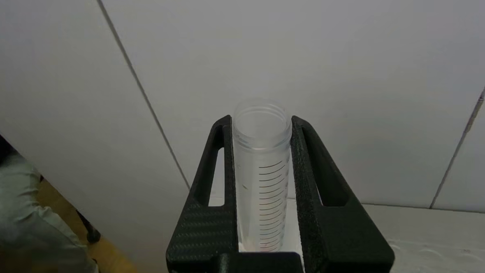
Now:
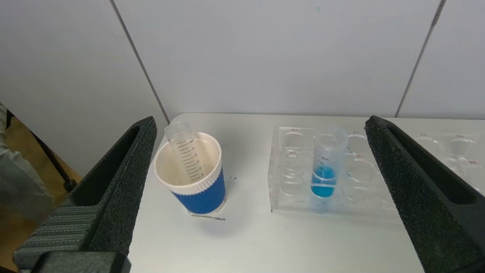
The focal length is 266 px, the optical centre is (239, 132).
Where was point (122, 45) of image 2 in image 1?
[152, 133]
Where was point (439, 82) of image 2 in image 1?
[478, 176]
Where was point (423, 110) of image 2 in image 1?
[462, 200]
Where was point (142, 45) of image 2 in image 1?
[171, 134]
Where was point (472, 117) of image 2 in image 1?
out of view
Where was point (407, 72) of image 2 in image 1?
[441, 166]
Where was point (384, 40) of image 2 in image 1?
[414, 140]
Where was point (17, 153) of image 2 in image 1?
[47, 208]
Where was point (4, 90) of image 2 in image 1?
[42, 163]
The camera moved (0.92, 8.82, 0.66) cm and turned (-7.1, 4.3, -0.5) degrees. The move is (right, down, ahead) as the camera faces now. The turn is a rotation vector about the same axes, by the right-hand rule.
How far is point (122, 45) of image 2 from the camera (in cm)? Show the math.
Match in image 1: (152, 133)
Lens distortion: small
Without the rotation = (152, 133) rotated by (7.1, -4.3, 0.5) degrees = (129, 99)
Shift in y = 99 - 45 = 54 px
Pixels from centre = 99 - 132 = -33 px
Depth = (focal length * move down - pixels from centre * move ahead) / shift = (266 * 8.82 - (-33) * 0.66) / 54 = (2346.12 - (-21.78)) / 54 = 2367.9 / 54 = 43.9 cm
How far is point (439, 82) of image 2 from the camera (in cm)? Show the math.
Match in image 1: (478, 176)
Lens distortion: small
Without the rotation = (478, 176) rotated by (7.1, -4.3, 0.5) degrees = (441, 143)
Shift in y = 143 - 82 = 61 px
Pixels from centre = 143 - 132 = 11 px
Depth = (focal length * move down - pixels from centre * move ahead) / shift = (266 * 8.82 - 11 * 0.66) / 61 = (2346.12 - 7.26) / 61 = 2338.86 / 61 = 38.3 cm
